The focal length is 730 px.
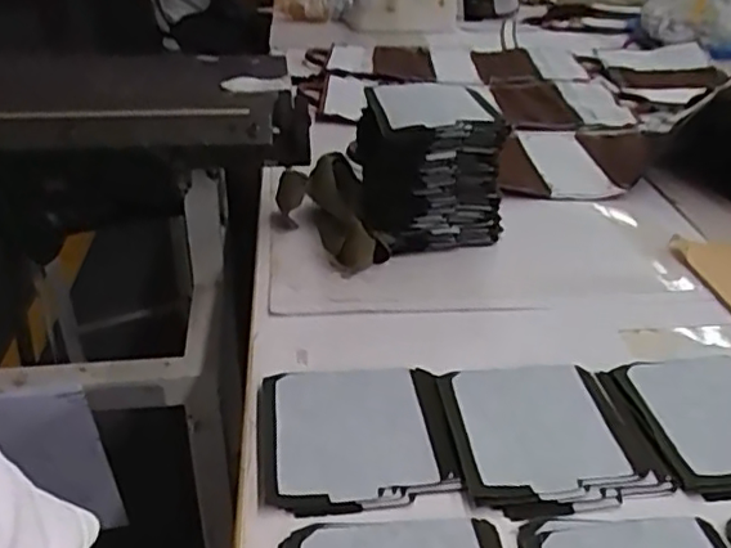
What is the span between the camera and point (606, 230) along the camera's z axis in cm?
88.7

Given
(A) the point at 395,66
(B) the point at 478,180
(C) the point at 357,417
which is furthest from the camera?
(A) the point at 395,66

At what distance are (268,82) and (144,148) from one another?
196 millimetres

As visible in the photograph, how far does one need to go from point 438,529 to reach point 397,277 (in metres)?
0.31

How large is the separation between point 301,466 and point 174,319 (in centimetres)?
115.7

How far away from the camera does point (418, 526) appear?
454 millimetres

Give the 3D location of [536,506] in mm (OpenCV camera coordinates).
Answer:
(111, 151, 467)

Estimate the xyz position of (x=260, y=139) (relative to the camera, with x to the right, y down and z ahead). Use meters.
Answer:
(-0.105, -0.135, 0.734)

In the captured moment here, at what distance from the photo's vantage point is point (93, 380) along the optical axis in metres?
0.76

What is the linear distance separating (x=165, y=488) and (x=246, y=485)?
382 millimetres

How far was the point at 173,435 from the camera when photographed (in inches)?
31.48

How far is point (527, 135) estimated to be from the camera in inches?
42.90

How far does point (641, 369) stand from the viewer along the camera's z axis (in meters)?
0.59

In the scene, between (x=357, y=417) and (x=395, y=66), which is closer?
(x=357, y=417)

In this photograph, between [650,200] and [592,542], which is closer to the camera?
[592,542]

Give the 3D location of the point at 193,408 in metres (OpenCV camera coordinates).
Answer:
(-0.182, 0.143, 0.780)

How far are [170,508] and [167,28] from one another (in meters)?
1.34

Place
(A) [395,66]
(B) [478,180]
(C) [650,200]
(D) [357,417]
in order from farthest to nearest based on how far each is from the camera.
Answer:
(A) [395,66], (C) [650,200], (B) [478,180], (D) [357,417]

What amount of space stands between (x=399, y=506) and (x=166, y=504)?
44.4 cm

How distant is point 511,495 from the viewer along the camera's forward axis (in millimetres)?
473

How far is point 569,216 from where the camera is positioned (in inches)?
35.19

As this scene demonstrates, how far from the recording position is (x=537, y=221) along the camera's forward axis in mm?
872

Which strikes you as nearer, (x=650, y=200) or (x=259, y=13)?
(x=650, y=200)
